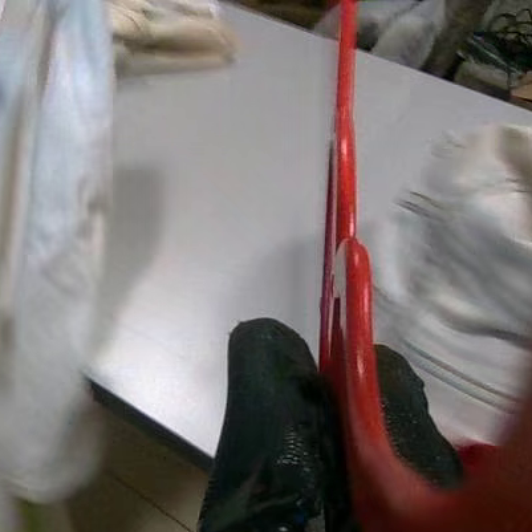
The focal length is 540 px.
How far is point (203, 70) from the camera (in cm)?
60.1
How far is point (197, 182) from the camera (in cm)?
43.3
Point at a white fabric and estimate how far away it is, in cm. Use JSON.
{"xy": [472, 251], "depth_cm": 26.1}
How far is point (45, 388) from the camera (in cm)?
27.8
